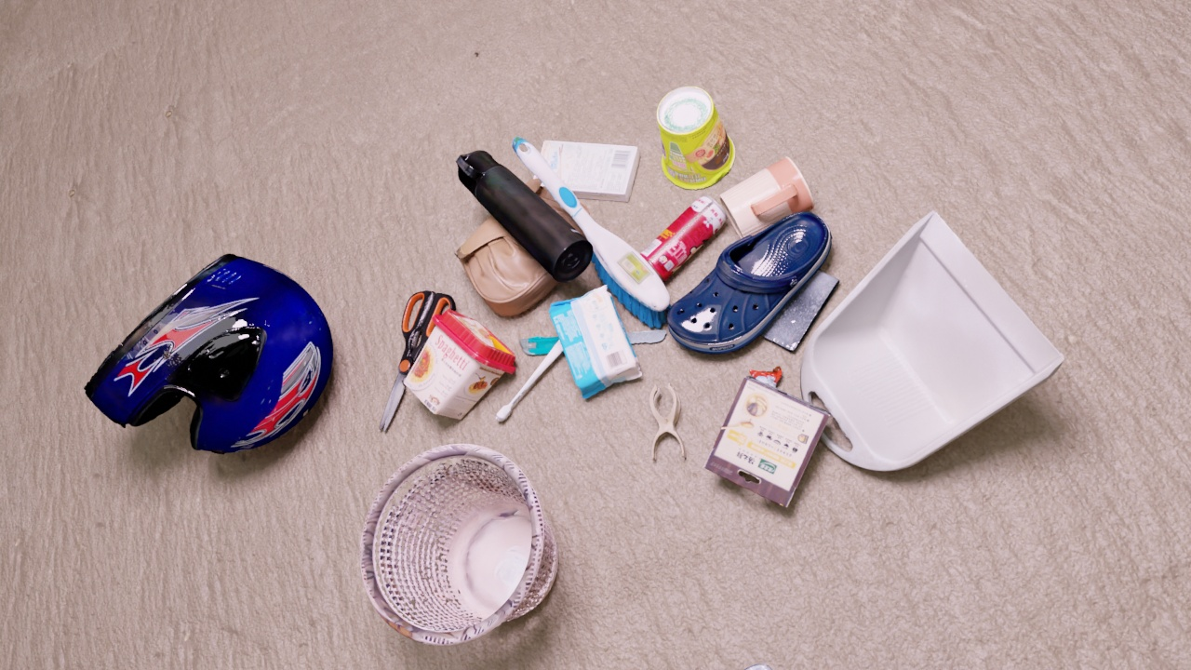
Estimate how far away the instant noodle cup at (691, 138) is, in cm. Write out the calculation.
Edge pixels: (695, 86), (695, 190)
True span across the line of sight ≈ 14.9 cm
Span in the image = 190 - 86 = 104 px
Focal length ≈ 850 px
Depth = focal length × true span / span in the image = 850 × 14.9 / 104 = 121.8 cm
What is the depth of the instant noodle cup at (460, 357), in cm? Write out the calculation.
Edge pixels: (490, 330), (419, 401)
True span across the line of sight ≈ 14.3 cm
Span in the image = √((490 - 419)² + (401 - 330)²) = 100 px
Depth = focal length × true span / span in the image = 850 × 14.3 / 100 = 121.5 cm
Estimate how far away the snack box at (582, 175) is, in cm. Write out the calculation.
Edge pixels: (538, 147), (639, 154)
True span across the line of sight ≈ 15.6 cm
Span in the image = √((639 - 538)² + (154 - 147)²) = 101 px
Depth = focal length × true span / span in the image = 850 × 15.6 / 101 = 131.3 cm
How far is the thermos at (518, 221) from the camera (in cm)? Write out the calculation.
Edge pixels: (464, 154), (582, 272)
True span across the line of sight ≈ 23.0 cm
Span in the image = √((582 - 464)² + (272 - 154)²) = 167 px
Depth = focal length × true span / span in the image = 850 × 23.0 / 167 = 117.1 cm
